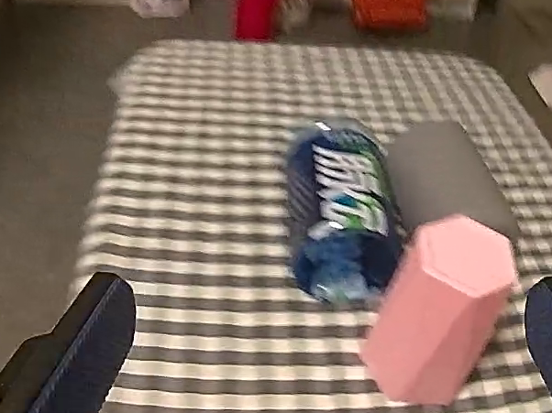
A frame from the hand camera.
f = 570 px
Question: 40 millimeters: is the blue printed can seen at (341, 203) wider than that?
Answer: yes

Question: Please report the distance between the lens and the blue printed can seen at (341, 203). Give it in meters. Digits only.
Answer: 0.320

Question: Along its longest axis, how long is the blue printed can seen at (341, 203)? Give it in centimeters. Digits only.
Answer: 12.0

